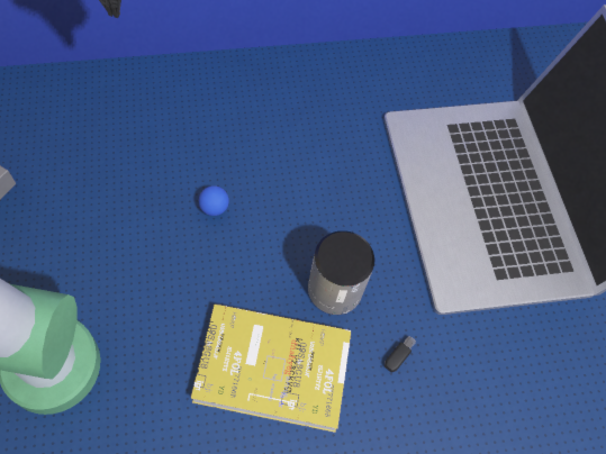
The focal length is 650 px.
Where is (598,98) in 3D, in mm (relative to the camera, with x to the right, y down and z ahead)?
(401, -175, 894)

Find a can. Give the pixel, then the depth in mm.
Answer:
[340,272], 785 mm

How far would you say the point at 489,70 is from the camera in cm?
109.5

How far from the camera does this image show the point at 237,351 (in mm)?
819

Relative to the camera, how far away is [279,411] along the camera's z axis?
0.789 metres

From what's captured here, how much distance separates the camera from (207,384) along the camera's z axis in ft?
2.615

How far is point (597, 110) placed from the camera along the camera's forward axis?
2.941 ft

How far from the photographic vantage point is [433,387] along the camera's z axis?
0.842 meters

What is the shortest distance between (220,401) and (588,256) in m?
0.536

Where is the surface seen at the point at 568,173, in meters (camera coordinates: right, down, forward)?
(0.381, -0.077, 0.950)

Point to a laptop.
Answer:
[549,183]

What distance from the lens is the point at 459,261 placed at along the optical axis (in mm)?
913

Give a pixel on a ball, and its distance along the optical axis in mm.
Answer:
[214,200], 897 mm

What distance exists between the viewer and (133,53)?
1.329m
